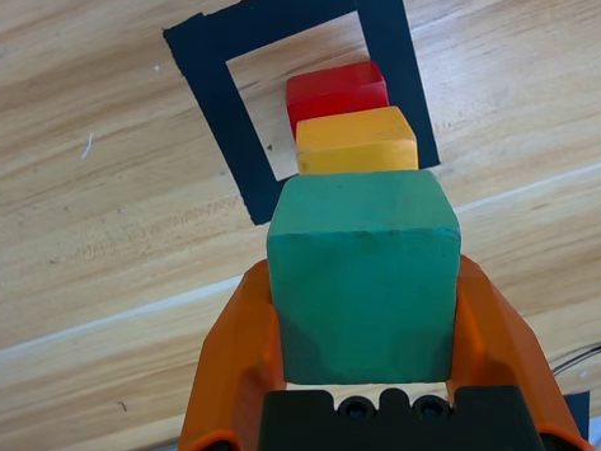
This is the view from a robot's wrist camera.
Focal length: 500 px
Operator: How far away does the surface at [545, 94] sit from the point where this was shot, in millimeters? Just the number.
Robot: 236
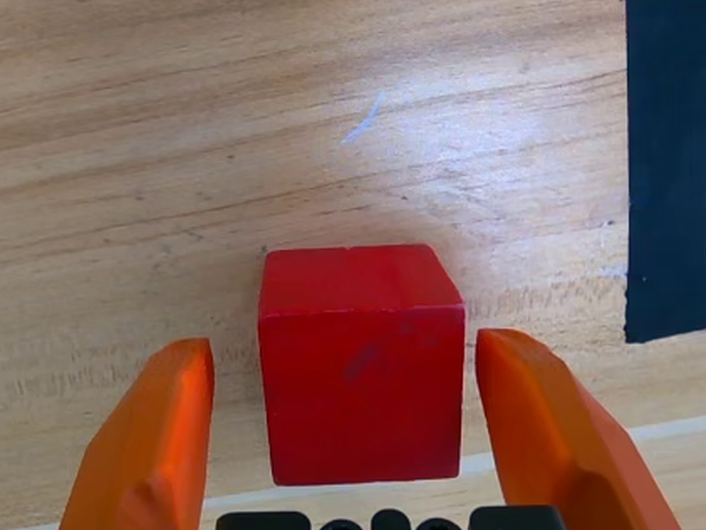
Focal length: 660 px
Operator: How far away does the surface at [369, 101] sit from the point where this was shot, in millimeters? Just the number.
Robot: 153
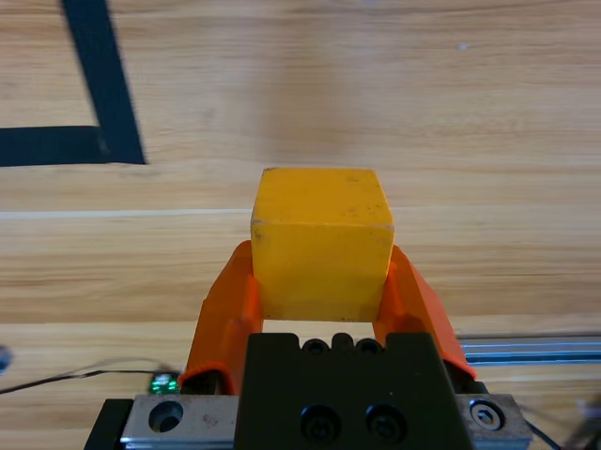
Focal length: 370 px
Operator: How far away does the surface at [549, 212] sit from the point where this was shot, in millimeters? Just the number.
Robot: 213
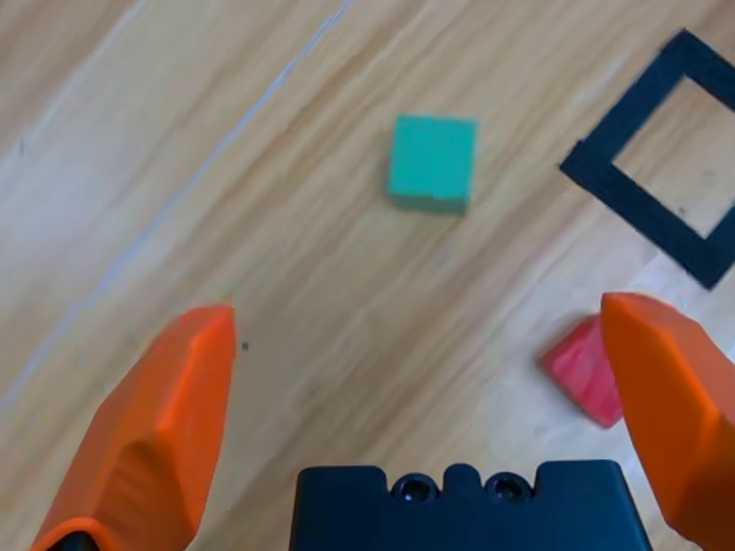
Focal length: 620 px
Operator: How far away does the surface at [734, 474] sit from the point where this was shot, in millimeters? Just the number.
Robot: 93
